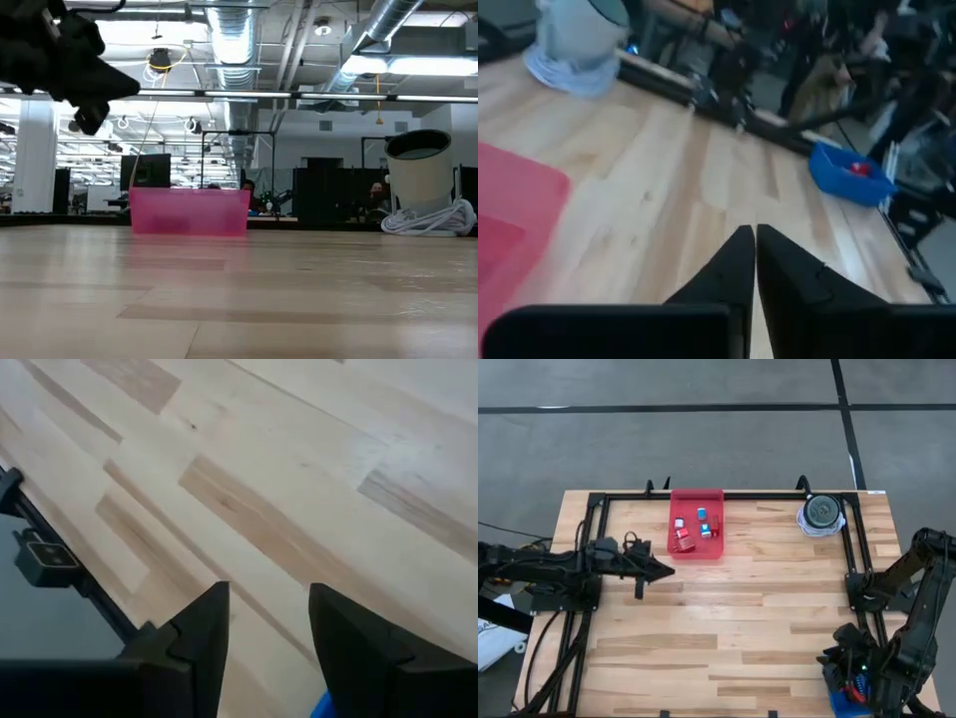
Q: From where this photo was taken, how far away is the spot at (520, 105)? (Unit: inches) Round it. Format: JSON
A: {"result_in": 18}
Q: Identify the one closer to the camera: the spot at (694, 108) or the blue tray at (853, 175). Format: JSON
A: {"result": "blue tray at (853, 175)"}
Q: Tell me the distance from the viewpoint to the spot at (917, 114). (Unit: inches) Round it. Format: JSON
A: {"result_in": 25}
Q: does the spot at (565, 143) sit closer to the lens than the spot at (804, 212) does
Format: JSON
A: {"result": true}
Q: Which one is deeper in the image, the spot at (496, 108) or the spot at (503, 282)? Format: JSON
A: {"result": "spot at (496, 108)"}
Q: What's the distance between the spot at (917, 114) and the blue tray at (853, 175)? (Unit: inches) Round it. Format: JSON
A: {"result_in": 9}
